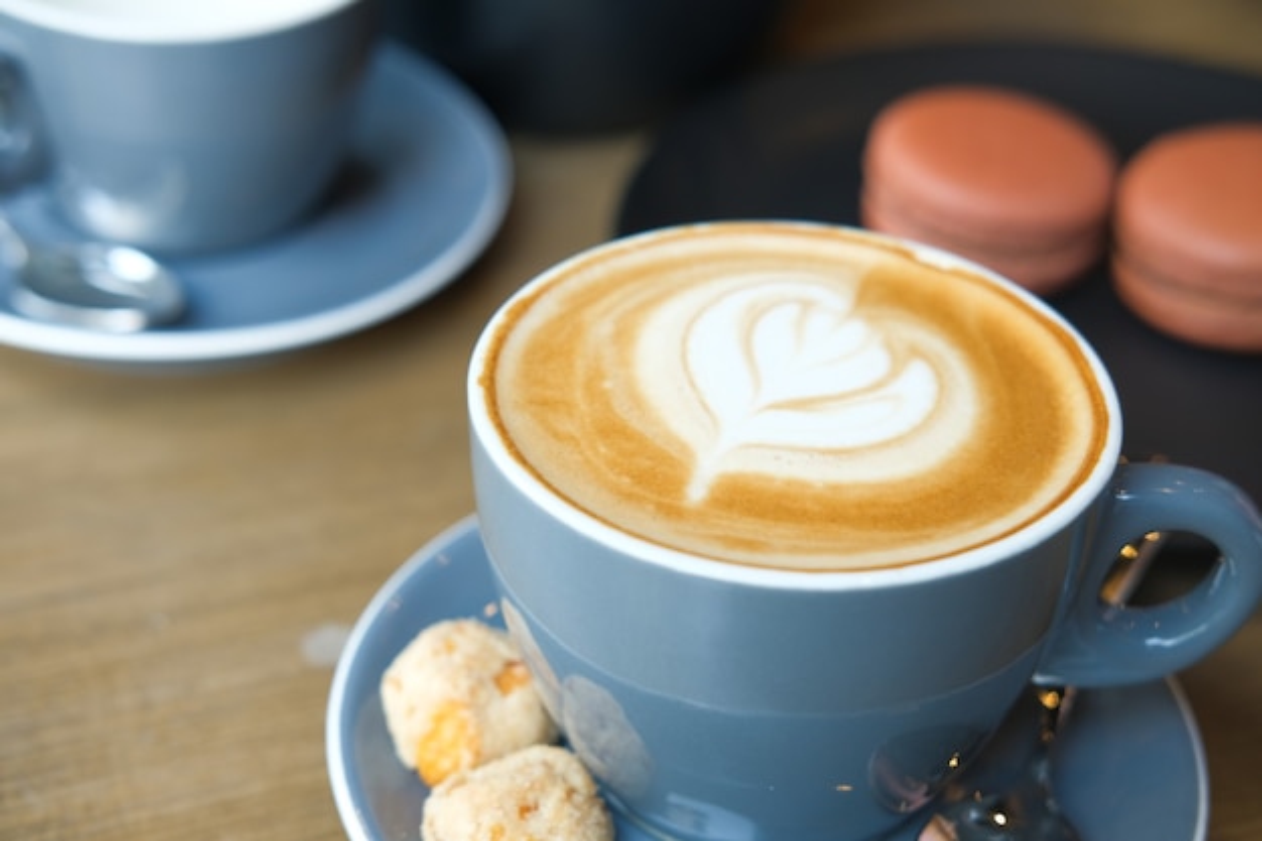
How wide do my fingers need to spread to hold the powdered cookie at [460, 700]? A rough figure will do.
2 cm
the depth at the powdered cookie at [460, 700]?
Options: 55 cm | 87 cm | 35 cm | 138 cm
35 cm
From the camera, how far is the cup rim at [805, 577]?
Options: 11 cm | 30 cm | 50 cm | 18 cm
30 cm
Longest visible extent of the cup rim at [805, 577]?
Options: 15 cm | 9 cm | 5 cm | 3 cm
9 cm
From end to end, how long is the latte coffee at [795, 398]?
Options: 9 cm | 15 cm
9 cm
